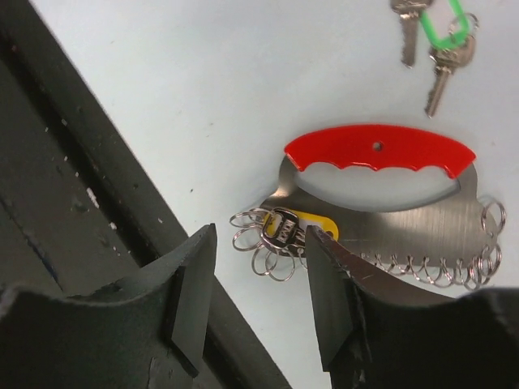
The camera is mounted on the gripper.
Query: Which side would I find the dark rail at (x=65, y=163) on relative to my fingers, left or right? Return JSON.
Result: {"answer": "left"}
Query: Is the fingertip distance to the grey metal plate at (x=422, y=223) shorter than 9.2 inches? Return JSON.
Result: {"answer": true}
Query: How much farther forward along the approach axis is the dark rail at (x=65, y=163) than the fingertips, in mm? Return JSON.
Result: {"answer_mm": 78}
